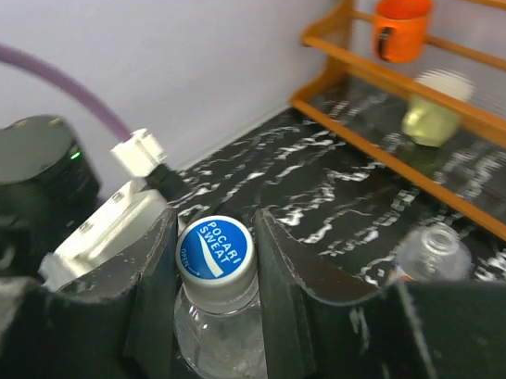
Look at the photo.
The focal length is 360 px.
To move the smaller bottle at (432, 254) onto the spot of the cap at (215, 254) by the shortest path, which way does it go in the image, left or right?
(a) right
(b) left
b
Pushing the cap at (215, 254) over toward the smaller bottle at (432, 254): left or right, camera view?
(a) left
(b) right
b
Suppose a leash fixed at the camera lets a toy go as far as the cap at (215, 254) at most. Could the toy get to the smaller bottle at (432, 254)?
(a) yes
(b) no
b
